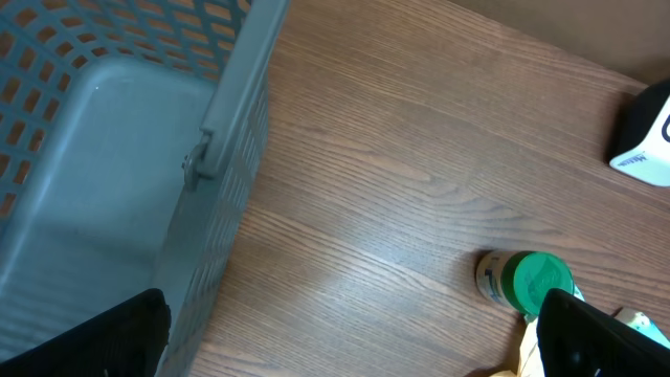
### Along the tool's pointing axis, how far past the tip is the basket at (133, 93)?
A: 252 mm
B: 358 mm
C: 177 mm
B

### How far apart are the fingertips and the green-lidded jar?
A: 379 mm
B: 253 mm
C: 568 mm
B

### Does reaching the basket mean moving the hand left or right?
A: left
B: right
A

